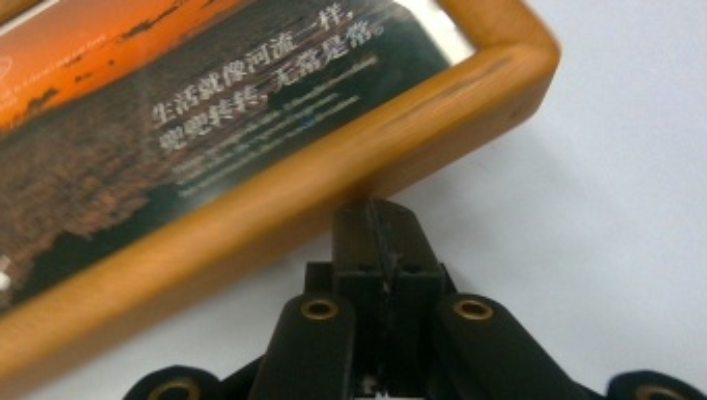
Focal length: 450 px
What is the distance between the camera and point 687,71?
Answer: 0.183 m.
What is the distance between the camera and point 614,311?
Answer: 0.137 m.
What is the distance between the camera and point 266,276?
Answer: 0.134 m.
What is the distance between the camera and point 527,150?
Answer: 0.161 m.
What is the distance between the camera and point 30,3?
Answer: 0.125 m.
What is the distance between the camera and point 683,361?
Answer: 0.131 m.
